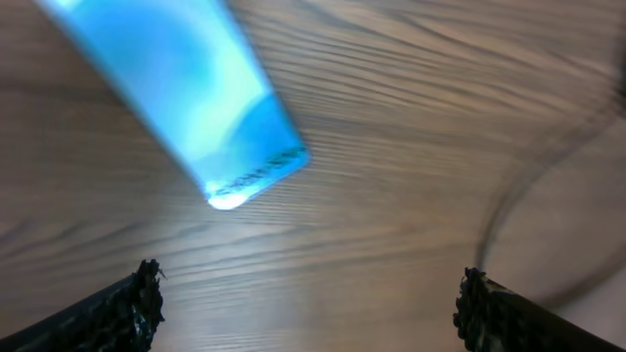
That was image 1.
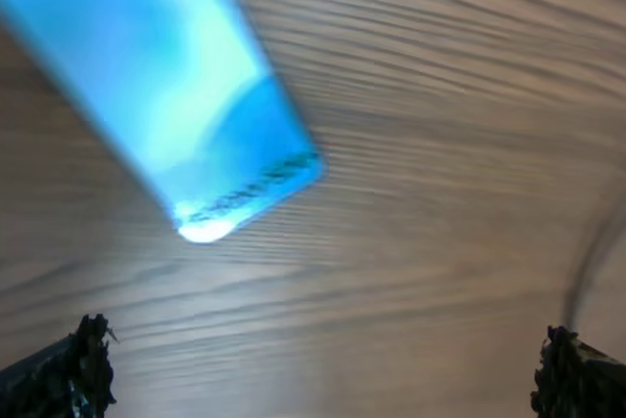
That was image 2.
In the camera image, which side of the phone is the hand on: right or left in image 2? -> right
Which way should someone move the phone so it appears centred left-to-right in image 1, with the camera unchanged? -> right
